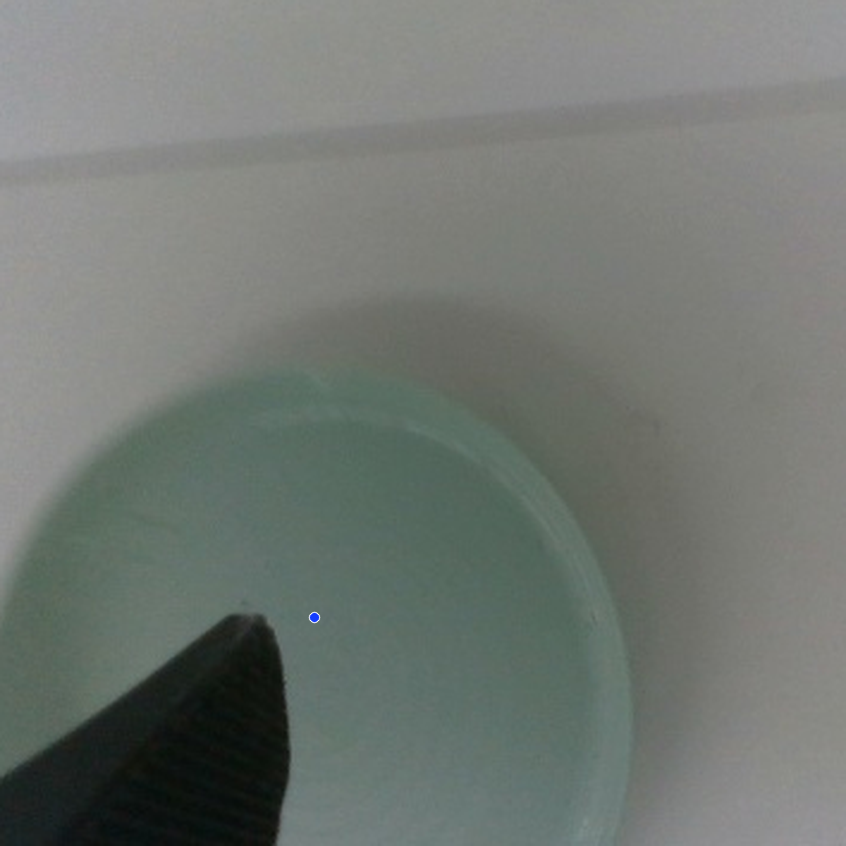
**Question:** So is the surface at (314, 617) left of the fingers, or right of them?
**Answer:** Left

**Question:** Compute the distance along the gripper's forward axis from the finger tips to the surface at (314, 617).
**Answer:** Roughly 181 mm

